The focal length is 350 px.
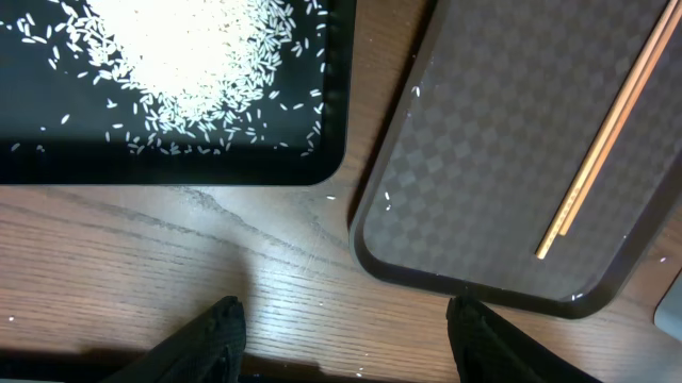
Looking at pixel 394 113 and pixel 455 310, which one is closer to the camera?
pixel 455 310

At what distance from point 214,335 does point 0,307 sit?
27.7 cm

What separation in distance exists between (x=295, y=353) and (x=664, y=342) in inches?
17.51

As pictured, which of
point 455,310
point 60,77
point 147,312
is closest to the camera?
point 455,310

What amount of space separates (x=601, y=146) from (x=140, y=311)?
40.4 cm

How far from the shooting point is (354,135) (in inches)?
10.03

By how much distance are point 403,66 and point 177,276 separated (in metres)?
0.229

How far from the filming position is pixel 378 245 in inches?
11.30

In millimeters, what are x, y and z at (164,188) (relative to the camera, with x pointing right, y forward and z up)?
(-125, 240, 2)

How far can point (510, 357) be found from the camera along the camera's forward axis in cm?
6.3

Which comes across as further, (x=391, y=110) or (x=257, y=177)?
(x=391, y=110)

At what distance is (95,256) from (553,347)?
0.448 metres

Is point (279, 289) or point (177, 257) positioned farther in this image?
point (279, 289)

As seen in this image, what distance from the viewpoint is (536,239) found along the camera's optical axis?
31.8cm

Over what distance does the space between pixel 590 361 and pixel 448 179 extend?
0.315m

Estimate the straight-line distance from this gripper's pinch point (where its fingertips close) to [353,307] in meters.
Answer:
0.222

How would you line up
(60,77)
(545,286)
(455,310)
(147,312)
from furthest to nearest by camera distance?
1. (545,286)
2. (147,312)
3. (60,77)
4. (455,310)

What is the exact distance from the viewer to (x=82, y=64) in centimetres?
20.4

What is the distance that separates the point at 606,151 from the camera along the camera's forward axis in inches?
11.81

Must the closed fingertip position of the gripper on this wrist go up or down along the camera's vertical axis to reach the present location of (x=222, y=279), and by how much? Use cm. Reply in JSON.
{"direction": "down", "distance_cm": 3.5}

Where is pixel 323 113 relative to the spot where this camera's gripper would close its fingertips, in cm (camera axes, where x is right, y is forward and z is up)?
(-1.3, 14.7, 8.9)

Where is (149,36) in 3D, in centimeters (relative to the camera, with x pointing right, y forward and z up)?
(-11.7, 20.6, 9.4)

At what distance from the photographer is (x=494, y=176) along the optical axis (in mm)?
287

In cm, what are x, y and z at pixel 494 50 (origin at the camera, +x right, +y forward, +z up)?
(11.1, 25.3, 10.4)

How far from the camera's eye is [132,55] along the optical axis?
0.208m

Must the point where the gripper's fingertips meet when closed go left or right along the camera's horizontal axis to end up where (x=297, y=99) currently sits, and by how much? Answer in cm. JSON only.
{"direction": "left", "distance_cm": 3.0}

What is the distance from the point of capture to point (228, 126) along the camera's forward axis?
9.14 inches
